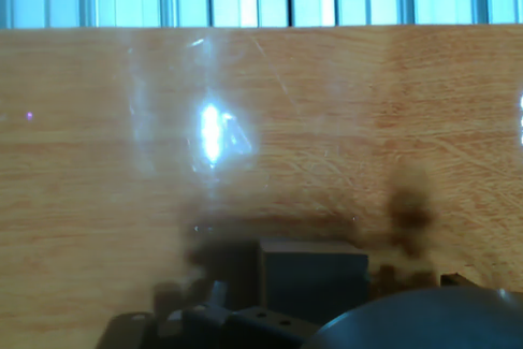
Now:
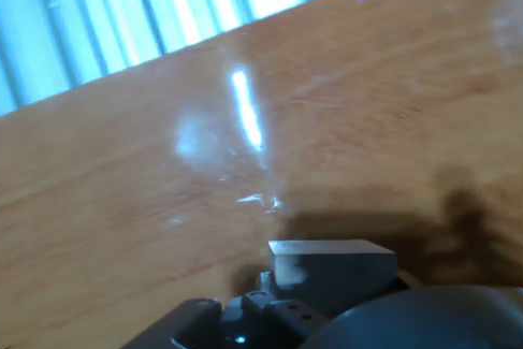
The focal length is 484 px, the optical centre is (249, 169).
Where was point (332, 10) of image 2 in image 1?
[513, 46]
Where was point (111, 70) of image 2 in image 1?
[220, 21]
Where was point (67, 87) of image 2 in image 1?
[156, 22]
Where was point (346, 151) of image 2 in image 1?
[475, 222]
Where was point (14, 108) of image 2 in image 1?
[77, 25]
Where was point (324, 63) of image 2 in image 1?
[484, 107]
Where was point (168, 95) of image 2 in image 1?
[281, 77]
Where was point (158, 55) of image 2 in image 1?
[285, 24]
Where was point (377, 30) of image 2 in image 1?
out of view
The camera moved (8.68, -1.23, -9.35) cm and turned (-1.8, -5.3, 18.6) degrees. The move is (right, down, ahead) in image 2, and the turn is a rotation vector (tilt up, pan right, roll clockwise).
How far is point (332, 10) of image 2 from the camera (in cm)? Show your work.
Match in image 1: (513, 46)
Lens distortion: small
Without the rotation = (513, 46) rotated by (1.8, 5.3, -18.6) degrees = (517, -68)
Parallax in x = 517 - 332 = 185 px
Pixels from centre = 517 - 249 = 268 px
Depth = (focal length × move right - pixels from centre × move ahead) / parallax = (484 × 8.68 - 268 × (-9.35)) / 185 = (4201.12 - (-2505.8)) / 185 = 6706.92 / 185 = 36.3 cm
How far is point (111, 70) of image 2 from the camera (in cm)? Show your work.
Match in image 1: (220, 21)
Lens distortion: small
Without the rotation = (220, 21) rotated by (1.8, 5.3, -18.6) degrees = (216, 15)
Parallax in x = 216 - 111 = 105 px
Pixels from centre = 216 - 249 = -33 px
Depth = (focal length × move right - pixels from centre × move ahead) / parallax = (484 × 8.68 - (-33) × (-9.35)) / 105 = (4201.12 - 308.55) / 105 = 3892.57 / 105 = 37.1 cm
